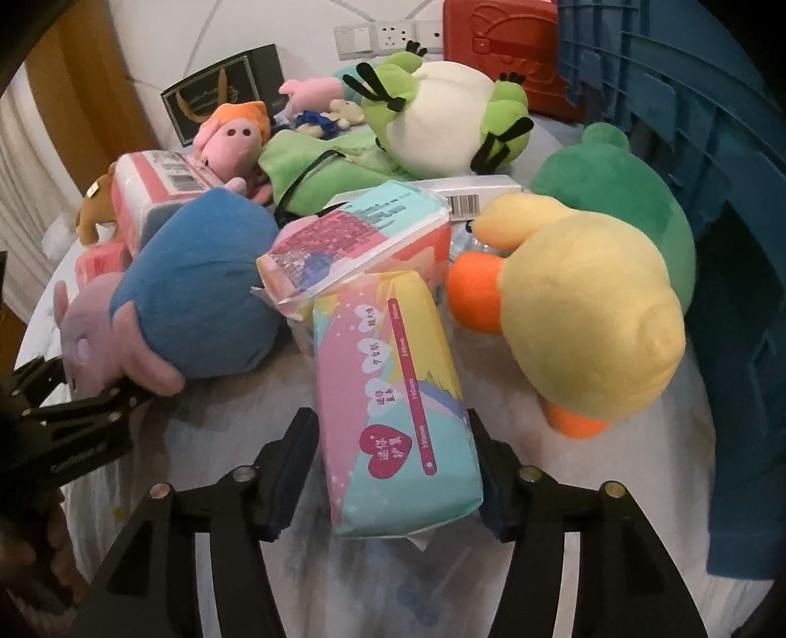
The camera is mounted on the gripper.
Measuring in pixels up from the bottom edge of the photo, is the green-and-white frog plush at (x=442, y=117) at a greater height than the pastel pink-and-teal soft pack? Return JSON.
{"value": "yes"}
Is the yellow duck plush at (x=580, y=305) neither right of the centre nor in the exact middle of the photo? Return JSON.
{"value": "no"}
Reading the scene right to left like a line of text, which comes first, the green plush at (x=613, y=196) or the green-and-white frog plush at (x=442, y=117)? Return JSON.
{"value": "the green plush"}
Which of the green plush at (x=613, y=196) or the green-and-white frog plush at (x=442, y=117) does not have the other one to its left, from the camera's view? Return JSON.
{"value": "the green-and-white frog plush"}
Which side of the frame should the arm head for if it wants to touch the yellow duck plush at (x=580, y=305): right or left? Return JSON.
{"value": "right"}
